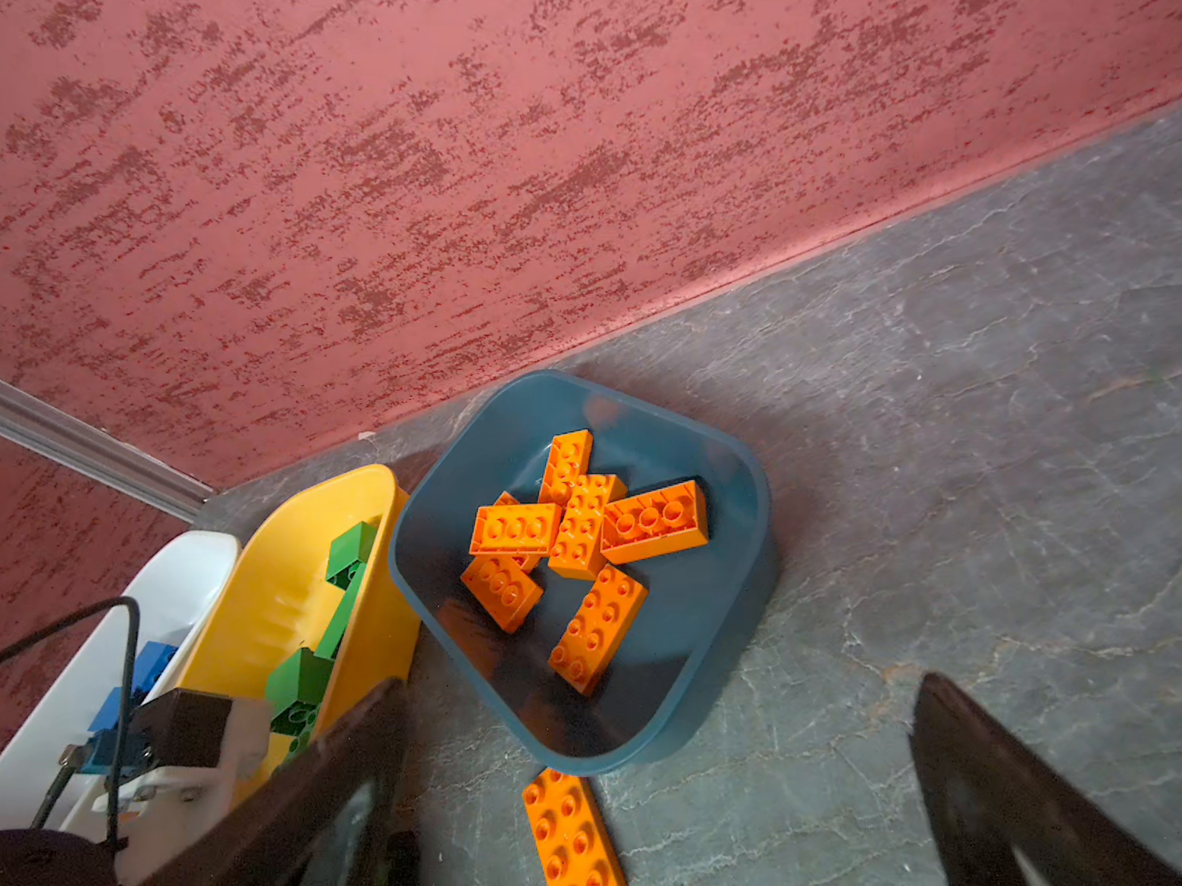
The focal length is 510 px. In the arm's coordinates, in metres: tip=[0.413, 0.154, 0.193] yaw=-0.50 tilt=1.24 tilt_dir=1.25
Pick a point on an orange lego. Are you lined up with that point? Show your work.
Orange lego: pixel (604, 618)
Going straight down, the gripper lands at: (847, 816)
Error right in the picture ≈ -0.110 m
Error up in the picture ≈ 0.091 m
Picture right, in the arm's axes = (cos(yaw), sin(yaw)) = (cos(-0.50), sin(-0.50)) = (0.878, -0.479)
Picture up, in the arm's axes = (-sin(yaw), cos(yaw)) = (0.479, 0.878)
Move = error right × picture right + error up × picture up = -0.110 × (0.878, -0.479) + 0.091 × (0.479, 0.878) = (-0.053, 0.133) m
Target = tip + move = (0.413, 0.154) + (-0.053, 0.133) = (0.360, 0.287) m
Length of the move = √((-0.053)² + 0.133²) = 0.143 m
Lined up (within 0.02 m)? 0.143 ≥ 0.02, so no
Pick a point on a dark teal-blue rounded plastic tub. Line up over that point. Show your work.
Dark teal-blue rounded plastic tub: pixel (625, 717)
Going straight down, the gripper lands at: (847, 816)
Error right in the picture ≈ -0.104 m
Error up in the picture ≈ 0.046 m
Picture right, in the arm's axes = (cos(yaw), sin(yaw)) = (cos(-0.50), sin(-0.50)) = (0.878, -0.479)
Picture up, in the arm's axes = (-sin(yaw), cos(yaw)) = (0.479, 0.878)
Move = error right × picture right + error up × picture up = -0.104 × (0.878, -0.479) + 0.046 × (0.479, 0.878) = (-0.069, 0.090) m
Target = tip + move = (0.413, 0.154) + (-0.069, 0.090) = (0.344, 0.244) m
Length of the move = √((-0.069)² + 0.090²) = 0.113 m
Already lined up (within 0.02 m)? 0.113 ≥ 0.02, so no
